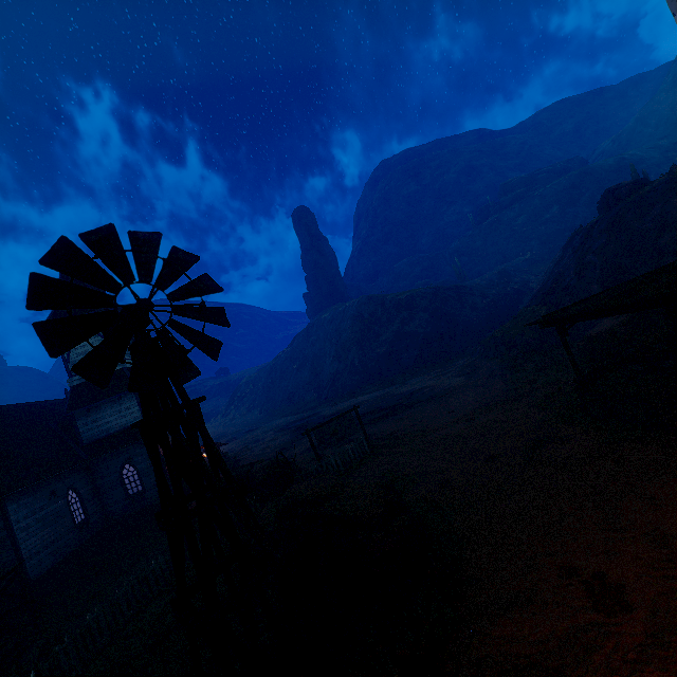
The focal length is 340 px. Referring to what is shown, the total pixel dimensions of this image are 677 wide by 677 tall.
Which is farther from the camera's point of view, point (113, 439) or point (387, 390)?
point (387, 390)

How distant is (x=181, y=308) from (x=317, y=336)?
190 feet

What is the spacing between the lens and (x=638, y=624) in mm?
4828

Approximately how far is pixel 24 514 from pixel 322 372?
4194 cm

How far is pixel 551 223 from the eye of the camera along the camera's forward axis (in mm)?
57531

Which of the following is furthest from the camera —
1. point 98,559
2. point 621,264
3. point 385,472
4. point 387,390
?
point 387,390

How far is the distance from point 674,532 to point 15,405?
32.8m

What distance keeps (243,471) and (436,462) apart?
1049cm

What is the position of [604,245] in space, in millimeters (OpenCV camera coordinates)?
(19931, -6934, 25359)

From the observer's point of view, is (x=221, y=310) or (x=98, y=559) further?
(x=98, y=559)

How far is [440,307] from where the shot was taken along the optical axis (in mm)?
44781

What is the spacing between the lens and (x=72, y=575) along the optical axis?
1647 cm

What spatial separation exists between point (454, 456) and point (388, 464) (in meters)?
3.02

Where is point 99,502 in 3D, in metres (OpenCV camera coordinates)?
(-14.29, 9.86, 20.28)

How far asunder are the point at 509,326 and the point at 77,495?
107ft

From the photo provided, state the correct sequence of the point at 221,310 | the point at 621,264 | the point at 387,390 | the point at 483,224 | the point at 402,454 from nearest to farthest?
the point at 221,310
the point at 402,454
the point at 621,264
the point at 387,390
the point at 483,224

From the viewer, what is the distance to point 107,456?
2070 centimetres

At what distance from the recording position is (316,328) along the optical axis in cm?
6556

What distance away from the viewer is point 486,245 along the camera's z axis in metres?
68.1

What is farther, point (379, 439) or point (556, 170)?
point (556, 170)

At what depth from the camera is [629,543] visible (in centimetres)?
619

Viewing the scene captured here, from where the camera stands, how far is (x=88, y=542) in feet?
59.7

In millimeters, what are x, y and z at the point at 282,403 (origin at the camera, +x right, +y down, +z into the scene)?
(-9587, 11231, 58438)
